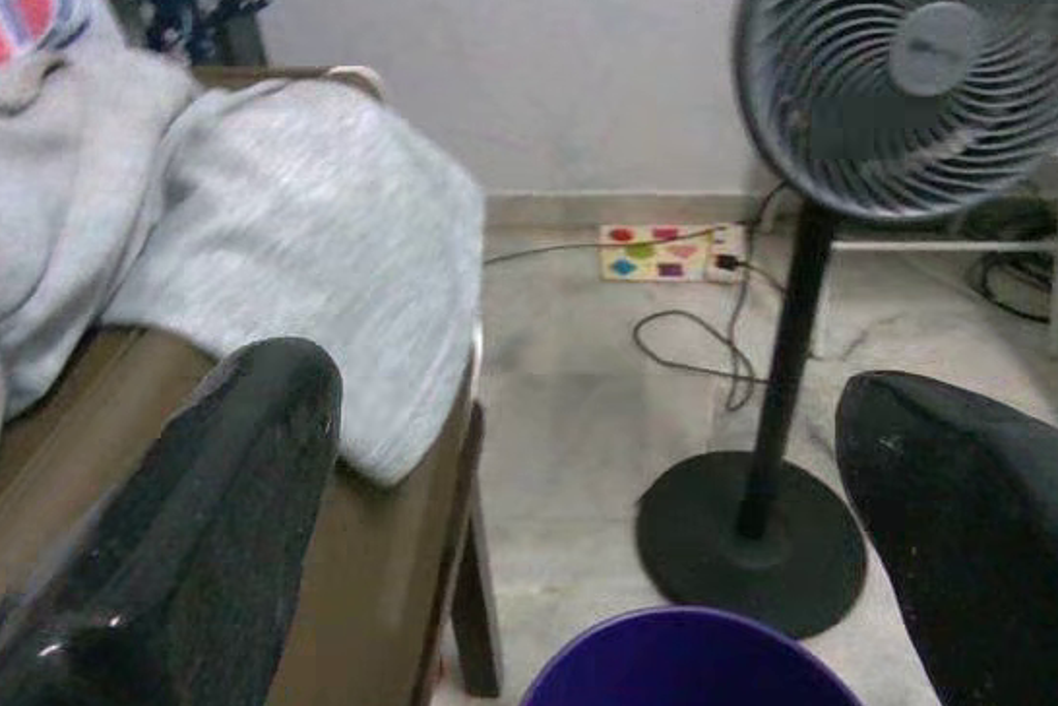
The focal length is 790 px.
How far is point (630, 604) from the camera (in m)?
0.966
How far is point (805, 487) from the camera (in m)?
1.083
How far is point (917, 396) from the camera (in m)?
0.087
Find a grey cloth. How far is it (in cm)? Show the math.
Position in the image: (320, 224)
Edges: (166, 166), (470, 348)
Apparent size = √((470 − 166)² + (348 − 166)²) = 354 px
Physical size ≈ 14.3 cm
Depth = focal length × physical size / apparent size = 790 × 14.3 / 354 = 31.9 cm
